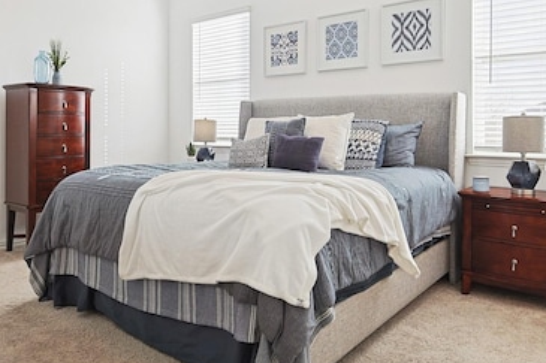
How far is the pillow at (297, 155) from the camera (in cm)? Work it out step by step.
Edges: (272, 153), (320, 153)
Physical span ~ 32.1 cm
Apparent span = 320 - 272 = 48 px
Focal length ~ 480 px
Depth = focal length * physical span / apparent span = 480 * 32.1 / 48 = 321.0 cm
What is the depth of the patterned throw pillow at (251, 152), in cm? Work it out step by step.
Edges: (229, 150), (268, 150)
Physical span ~ 27.8 cm
Apparent span = 268 - 229 = 39 px
Depth = focal length * physical span / apparent span = 480 * 27.8 / 39 = 342.2 cm
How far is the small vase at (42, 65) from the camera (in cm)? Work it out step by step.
Edges: (42, 50), (42, 83)
Physical span ~ 29.7 cm
Apparent span = 83 - 50 = 33 px
Depth = focal length * physical span / apparent span = 480 * 29.7 / 33 = 432.0 cm
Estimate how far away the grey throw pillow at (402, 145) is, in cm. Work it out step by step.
Edges: (402, 124), (402, 167)
Physical span ~ 30.9 cm
Apparent span = 167 - 124 = 43 px
Depth = focal length * physical span / apparent span = 480 * 30.9 / 43 = 344.9 cm
